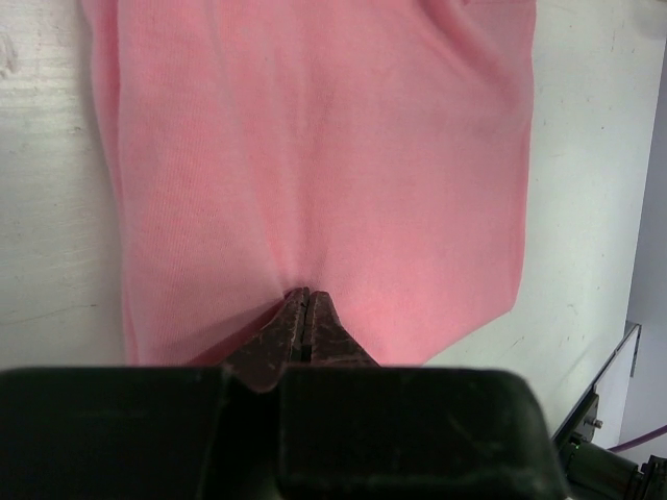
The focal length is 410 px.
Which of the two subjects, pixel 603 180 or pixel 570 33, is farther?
pixel 603 180

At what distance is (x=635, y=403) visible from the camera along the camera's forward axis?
2.139 feet

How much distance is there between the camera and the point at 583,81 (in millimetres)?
308

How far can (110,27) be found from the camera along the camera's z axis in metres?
0.10

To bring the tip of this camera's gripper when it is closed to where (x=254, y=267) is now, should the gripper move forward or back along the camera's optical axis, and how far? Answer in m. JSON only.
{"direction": "back", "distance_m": 0.022}

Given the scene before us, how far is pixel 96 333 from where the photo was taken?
0.11 m

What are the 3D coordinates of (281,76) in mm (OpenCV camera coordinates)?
(-14, -56, 129)

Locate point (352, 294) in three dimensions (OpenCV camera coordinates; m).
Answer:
(0.011, 0.016, 0.164)

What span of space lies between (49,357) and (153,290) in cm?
3.0

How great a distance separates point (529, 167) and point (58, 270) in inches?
10.71

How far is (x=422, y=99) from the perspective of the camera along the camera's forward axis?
0.18 m

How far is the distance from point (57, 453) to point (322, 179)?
0.12m

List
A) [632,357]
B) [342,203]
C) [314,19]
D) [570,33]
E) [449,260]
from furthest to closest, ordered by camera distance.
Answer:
[632,357]
[570,33]
[449,260]
[342,203]
[314,19]

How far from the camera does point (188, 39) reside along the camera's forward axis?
0.10 metres

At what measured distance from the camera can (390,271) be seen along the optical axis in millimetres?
178

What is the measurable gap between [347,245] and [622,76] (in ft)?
1.22

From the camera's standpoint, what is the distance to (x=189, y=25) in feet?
0.34

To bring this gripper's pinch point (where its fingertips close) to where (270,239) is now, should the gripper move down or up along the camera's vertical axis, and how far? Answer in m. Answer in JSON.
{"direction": "up", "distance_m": 0.022}

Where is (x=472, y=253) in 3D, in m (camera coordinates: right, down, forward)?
(0.081, 0.000, 0.224)

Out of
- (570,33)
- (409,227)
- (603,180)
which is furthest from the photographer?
(603,180)

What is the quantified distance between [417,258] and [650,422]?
707 mm

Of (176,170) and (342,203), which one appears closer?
(176,170)

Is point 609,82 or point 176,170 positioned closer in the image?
point 176,170

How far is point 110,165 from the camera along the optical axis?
102mm

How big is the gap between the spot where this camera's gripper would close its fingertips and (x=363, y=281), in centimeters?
2.8

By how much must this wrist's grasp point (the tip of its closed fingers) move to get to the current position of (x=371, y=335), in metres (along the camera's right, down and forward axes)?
(0.025, 0.019, 0.028)

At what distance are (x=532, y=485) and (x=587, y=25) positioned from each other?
1.202 ft
